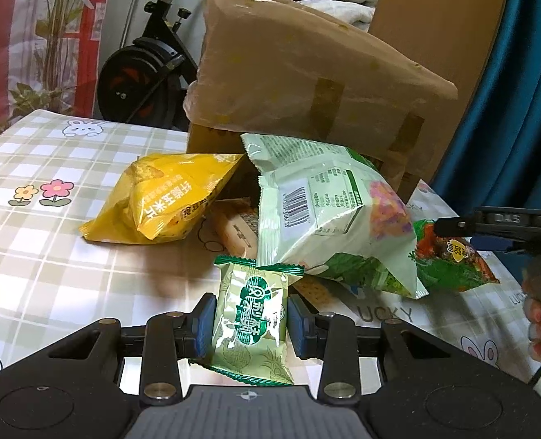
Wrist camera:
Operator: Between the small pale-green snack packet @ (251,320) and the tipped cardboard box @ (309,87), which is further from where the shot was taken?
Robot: The tipped cardboard box.
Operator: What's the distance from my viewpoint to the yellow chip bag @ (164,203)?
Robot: 21.3 centimetres.
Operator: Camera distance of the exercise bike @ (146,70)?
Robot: 111.7 centimetres.
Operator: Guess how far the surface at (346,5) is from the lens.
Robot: 76.8 centimetres.
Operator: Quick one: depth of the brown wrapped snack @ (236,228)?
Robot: 27.0 centimetres.
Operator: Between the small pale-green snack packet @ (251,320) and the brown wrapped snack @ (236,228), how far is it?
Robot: 14.9 centimetres.
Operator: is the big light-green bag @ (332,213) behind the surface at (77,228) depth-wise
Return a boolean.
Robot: False
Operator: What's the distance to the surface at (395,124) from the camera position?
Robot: 31.4 centimetres.
